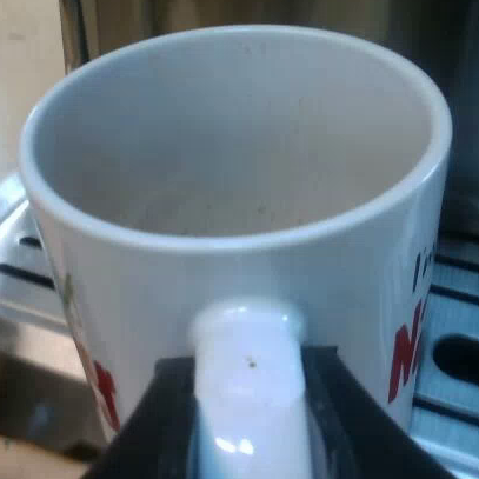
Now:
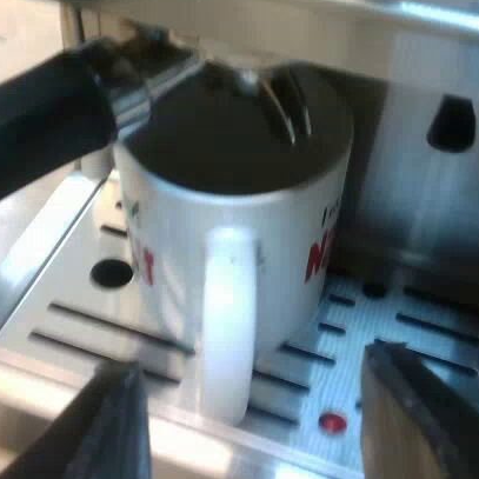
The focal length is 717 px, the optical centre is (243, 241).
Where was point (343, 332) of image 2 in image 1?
hidden
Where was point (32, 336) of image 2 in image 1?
out of view
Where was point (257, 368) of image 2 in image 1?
hidden
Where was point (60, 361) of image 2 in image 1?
[25, 295]
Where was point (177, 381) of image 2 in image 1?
hidden
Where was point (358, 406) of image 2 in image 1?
hidden
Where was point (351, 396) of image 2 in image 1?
hidden
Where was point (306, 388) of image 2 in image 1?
hidden
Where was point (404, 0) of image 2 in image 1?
out of view
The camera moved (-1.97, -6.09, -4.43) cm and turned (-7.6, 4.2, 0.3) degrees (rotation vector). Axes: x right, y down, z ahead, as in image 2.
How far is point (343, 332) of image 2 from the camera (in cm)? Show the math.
Same point in image 1: hidden, so can't triangulate
Depth ≈ 29.8 cm
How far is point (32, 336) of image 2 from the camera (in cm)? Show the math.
Same point in image 1: out of view, so can't triangulate
Depth ≈ 29.1 cm
